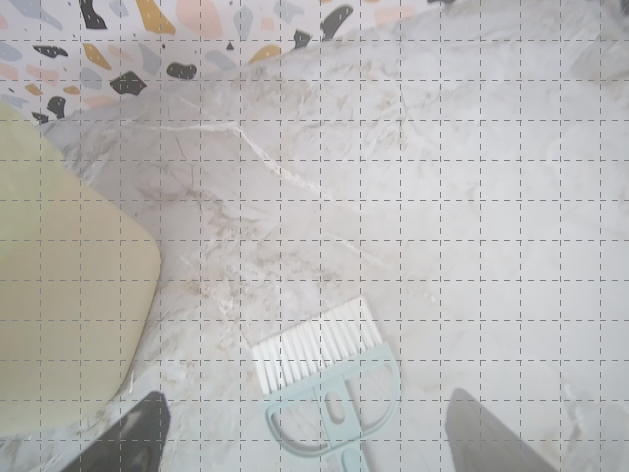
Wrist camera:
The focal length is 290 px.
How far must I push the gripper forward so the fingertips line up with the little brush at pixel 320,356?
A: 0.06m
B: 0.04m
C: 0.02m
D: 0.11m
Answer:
D
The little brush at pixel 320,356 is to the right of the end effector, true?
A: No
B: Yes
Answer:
B
